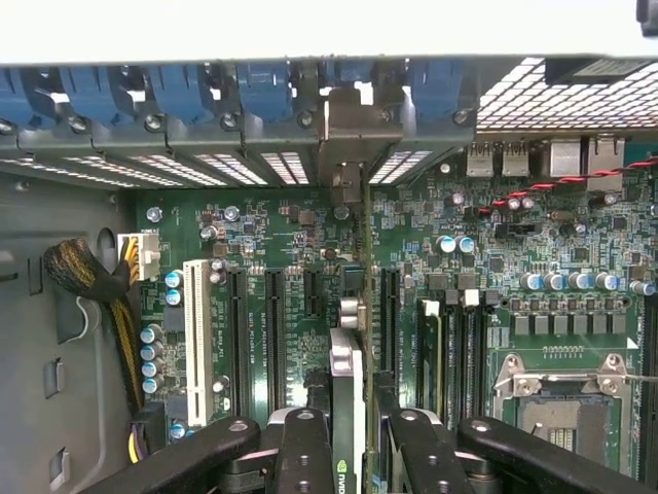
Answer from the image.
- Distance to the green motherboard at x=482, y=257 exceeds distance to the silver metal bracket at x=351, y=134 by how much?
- 0.111 meters.
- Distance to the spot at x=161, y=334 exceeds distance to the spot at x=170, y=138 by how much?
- 0.110 meters.
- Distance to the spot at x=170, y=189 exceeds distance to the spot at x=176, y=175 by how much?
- 0.050 meters.
